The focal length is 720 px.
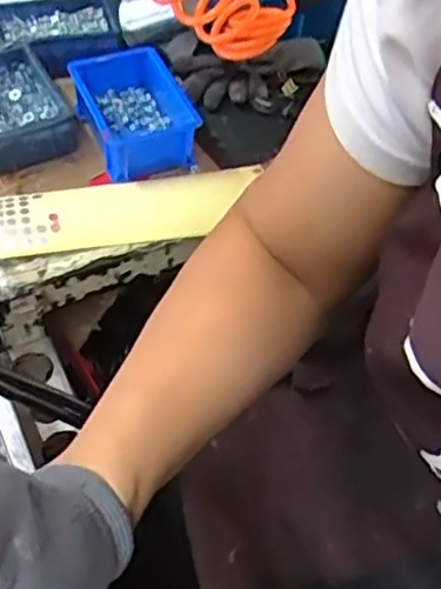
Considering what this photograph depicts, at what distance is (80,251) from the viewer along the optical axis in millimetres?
658

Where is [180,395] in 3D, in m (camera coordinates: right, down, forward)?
(-0.020, 0.049, 0.344)

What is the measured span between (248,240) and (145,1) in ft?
1.786

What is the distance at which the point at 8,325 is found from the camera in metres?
0.638

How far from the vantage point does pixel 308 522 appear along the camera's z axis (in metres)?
0.466

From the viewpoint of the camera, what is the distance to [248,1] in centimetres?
74.3

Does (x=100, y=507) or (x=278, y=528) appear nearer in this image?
(x=100, y=507)

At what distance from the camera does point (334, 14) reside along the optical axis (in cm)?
84.9

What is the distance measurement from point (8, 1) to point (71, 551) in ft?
2.510

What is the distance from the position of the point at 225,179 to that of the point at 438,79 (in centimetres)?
47.3

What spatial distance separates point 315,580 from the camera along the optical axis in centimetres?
46.0

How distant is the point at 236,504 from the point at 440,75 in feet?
1.295

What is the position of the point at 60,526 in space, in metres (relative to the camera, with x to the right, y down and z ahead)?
(-0.059, 0.085, 0.256)

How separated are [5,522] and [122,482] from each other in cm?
7.5

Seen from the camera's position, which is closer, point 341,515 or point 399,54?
point 399,54

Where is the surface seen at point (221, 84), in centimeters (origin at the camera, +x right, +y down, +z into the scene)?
(0.0, -23.8, 82.3)

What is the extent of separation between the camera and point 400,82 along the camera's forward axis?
269 millimetres

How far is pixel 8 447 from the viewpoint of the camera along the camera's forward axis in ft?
1.825

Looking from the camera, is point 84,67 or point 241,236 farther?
point 84,67

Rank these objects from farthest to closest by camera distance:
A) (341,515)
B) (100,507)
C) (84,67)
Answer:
(84,67)
(341,515)
(100,507)

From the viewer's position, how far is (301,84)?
2.790 ft

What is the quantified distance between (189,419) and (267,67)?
23.19 inches

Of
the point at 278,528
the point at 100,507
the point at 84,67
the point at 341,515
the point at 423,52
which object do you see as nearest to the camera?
the point at 423,52
